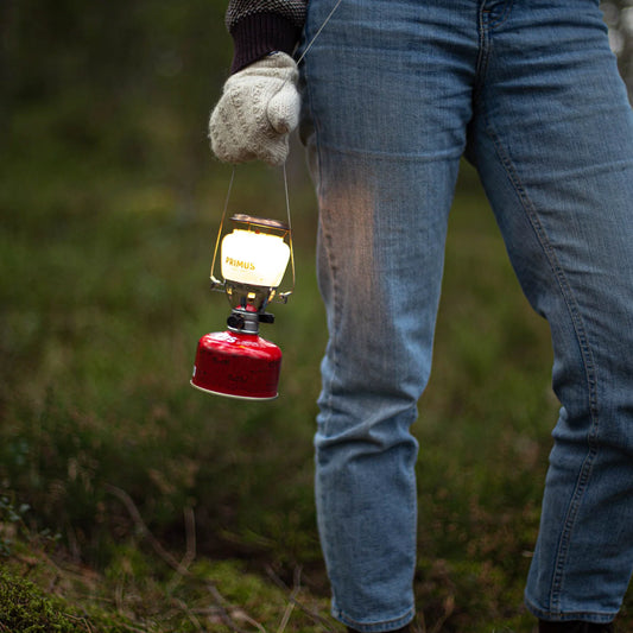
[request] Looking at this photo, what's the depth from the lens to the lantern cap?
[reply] 1219 millimeters.
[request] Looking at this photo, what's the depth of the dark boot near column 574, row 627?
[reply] 1238 millimeters.
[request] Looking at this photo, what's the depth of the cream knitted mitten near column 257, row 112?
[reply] 1154 millimeters.
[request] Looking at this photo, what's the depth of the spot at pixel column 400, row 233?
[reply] 1185 millimeters.
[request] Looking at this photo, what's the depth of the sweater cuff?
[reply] 1185 millimeters.
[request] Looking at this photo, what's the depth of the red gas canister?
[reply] 1207 millimeters.
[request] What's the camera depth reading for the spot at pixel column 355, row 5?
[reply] 1159 millimeters.
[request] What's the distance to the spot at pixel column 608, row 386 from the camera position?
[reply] 1157 millimeters.
